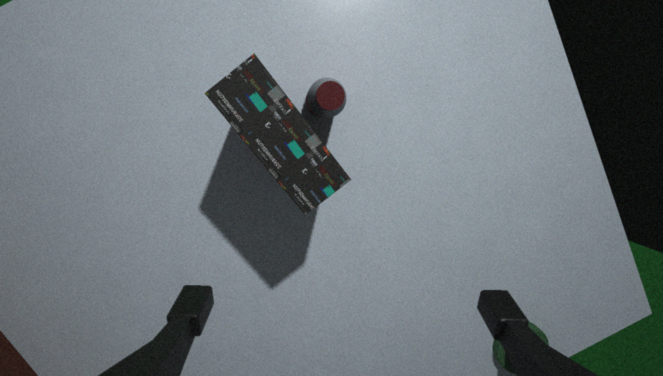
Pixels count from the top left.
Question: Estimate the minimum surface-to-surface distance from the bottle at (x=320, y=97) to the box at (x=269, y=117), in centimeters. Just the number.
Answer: 1.5

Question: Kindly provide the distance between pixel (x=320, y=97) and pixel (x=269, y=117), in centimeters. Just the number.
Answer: 8.2

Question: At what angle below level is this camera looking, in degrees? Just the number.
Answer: 78

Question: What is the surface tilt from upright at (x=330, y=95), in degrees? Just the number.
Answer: 90

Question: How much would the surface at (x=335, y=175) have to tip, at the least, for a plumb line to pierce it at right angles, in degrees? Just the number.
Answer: 0

